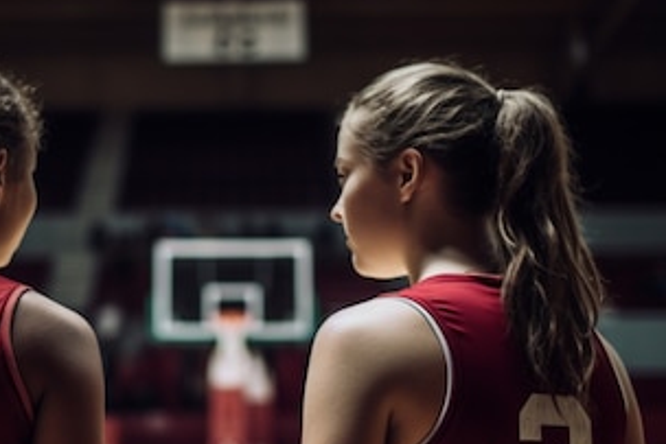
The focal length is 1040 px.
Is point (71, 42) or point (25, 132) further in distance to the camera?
point (71, 42)

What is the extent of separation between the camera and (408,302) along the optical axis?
51.6 inches

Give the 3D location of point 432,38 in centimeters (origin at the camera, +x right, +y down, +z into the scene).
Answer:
(174, -326, 1865)

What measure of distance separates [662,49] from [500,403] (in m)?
20.2

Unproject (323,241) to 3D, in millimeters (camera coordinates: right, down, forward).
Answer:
(-166, 314, 16467)

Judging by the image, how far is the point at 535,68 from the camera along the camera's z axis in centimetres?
1948

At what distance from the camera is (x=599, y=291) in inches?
57.0

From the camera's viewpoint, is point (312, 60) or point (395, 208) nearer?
point (395, 208)

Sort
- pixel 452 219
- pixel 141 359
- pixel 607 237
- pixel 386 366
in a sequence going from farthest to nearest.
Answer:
1. pixel 607 237
2. pixel 141 359
3. pixel 452 219
4. pixel 386 366

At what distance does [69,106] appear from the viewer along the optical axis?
19.5 metres

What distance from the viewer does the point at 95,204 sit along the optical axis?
17.9 m

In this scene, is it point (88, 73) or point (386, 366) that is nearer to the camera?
point (386, 366)

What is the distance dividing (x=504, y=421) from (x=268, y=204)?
16425 millimetres

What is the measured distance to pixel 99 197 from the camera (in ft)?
59.3

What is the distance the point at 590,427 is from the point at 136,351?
1375 centimetres

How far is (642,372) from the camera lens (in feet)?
49.3

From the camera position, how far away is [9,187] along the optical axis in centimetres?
144

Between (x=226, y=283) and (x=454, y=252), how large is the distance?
41.6ft

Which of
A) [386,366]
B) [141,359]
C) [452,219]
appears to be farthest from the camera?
[141,359]

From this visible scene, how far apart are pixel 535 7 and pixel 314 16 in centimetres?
360

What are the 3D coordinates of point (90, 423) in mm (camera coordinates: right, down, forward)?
(-310, 259, 1304)

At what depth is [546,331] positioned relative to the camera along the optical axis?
4.41 ft

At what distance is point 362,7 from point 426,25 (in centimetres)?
186
